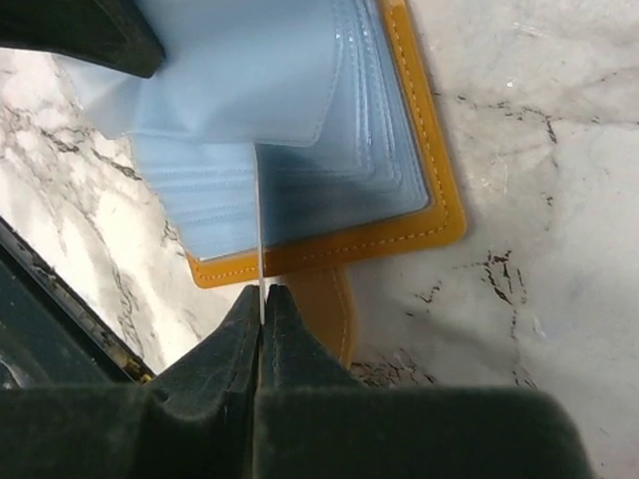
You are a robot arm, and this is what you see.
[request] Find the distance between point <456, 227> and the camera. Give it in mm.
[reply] 130
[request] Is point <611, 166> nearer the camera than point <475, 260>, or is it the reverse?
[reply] point <611, 166>
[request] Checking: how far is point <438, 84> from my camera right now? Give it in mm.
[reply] 127
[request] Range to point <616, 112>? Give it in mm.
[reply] 108
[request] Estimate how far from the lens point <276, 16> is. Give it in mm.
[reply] 129
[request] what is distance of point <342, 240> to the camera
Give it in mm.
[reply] 148
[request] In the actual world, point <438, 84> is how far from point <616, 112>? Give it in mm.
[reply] 39
